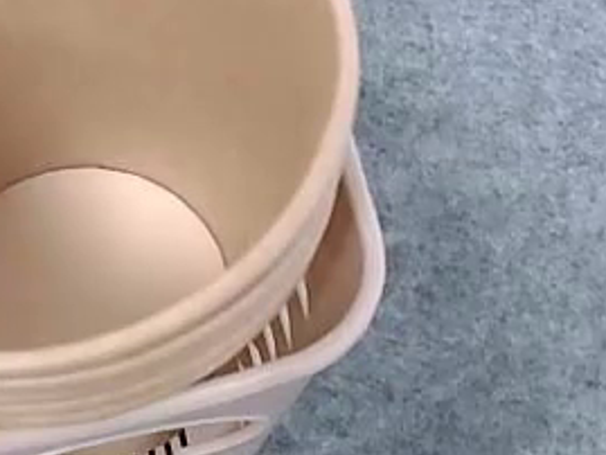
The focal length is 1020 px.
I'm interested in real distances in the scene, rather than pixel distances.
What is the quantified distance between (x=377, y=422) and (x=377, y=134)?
0.314 feet

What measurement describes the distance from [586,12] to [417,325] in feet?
0.448

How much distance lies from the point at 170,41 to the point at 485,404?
0.587 ft

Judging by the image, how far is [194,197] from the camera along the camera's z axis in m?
0.187

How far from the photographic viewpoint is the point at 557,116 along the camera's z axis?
0.349 m

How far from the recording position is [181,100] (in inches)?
6.79

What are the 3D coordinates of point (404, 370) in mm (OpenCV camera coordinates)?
(30, 43, 304)

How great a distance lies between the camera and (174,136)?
7.11 inches

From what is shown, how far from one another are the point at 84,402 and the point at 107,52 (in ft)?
0.213

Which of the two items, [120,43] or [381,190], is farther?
[381,190]

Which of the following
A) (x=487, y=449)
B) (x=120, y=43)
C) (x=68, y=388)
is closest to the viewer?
(x=68, y=388)

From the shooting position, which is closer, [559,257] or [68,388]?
[68,388]

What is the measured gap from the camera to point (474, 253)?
0.323 meters

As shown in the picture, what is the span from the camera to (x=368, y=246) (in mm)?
143

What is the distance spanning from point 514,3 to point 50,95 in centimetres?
22.7

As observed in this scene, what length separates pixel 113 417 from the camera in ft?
0.451

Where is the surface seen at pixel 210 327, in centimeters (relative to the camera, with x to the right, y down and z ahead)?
(-1.1, 1.2, 12.1)

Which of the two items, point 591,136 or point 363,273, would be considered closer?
point 363,273

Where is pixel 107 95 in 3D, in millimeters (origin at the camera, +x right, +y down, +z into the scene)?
(-33, -22, 178)

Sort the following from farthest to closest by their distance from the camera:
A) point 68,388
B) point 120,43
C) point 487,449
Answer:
point 487,449 > point 120,43 > point 68,388

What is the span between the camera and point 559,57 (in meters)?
0.358

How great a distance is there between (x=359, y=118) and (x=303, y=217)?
8.74 inches

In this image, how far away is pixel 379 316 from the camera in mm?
310
